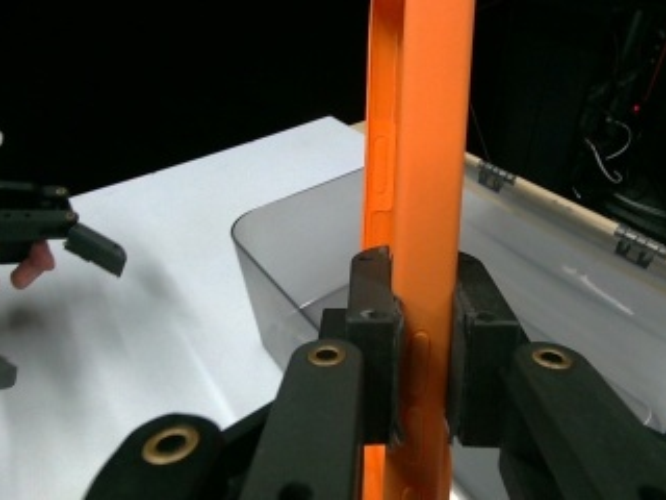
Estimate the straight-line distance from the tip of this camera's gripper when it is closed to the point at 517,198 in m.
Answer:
0.219

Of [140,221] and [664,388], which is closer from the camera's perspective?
[664,388]

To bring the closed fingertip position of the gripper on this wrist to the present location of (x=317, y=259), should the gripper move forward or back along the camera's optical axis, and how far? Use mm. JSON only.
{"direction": "forward", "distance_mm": 222}

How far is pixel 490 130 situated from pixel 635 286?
1445 mm

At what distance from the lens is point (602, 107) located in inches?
57.42

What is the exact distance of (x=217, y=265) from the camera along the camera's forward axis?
15.92 inches

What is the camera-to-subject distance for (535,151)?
1.452 meters

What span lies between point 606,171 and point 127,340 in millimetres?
1694

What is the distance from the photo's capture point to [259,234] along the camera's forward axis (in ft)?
0.949

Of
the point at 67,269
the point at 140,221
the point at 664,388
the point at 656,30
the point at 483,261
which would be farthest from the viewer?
the point at 656,30

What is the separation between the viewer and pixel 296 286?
337 mm

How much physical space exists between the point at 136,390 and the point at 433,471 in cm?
27.8

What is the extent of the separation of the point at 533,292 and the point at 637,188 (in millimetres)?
1693

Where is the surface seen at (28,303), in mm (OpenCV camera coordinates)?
(-248, 43, 387)

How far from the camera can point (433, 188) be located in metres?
0.067

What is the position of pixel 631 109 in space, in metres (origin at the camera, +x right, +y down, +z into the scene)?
(1.116, -0.526, 1.599)

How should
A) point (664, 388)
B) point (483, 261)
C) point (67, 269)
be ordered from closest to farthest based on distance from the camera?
1. point (664, 388)
2. point (483, 261)
3. point (67, 269)

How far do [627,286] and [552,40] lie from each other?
1.295 metres

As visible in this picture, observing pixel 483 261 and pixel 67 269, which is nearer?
pixel 483 261

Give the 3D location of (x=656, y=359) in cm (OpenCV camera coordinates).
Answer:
(21.9, 7.4, 28.9)

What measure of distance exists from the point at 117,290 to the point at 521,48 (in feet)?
4.560

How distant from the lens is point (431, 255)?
6.9 cm

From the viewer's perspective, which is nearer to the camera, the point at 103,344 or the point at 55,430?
the point at 55,430

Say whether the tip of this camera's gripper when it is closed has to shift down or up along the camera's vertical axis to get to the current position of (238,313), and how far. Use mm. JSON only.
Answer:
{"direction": "down", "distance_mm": 42}

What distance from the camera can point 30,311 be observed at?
378mm

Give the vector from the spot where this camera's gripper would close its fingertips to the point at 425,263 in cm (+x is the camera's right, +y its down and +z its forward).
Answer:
(-0.3, -0.4, -4.2)

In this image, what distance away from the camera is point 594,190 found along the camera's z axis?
1.585 m
